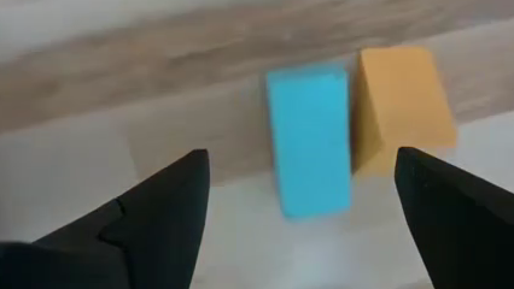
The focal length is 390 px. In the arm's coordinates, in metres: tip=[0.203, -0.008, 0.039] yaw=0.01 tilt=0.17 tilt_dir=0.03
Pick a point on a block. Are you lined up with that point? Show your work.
Block: pixel (307, 89)
Where the gripper would land: (278, 118)
Error right in the image ≈ 0.010 m
Error up in the image ≈ 0.011 m
Image right, in the arm's axes = (cos(yaw), sin(yaw)) = (cos(0.01), sin(0.01)) = (1.000, 0.010)
Image up, in the arm's axes = (-sin(yaw), cos(yaw)) = (-0.010, 1.000)
Move = error right × image right + error up × image up = 0.010 × (1.000, 0.010) + 0.011 × (-0.010, 1.000) = (0.010, 0.011) m
Goal = tip + move = (0.203, -0.008) + (0.010, 0.011) = (0.213, 0.003) m
Length of the move = √(0.010² + 0.011²) = 0.015 m
Lined up (within 0.02 m)? 0.015 < 0.02, so yes
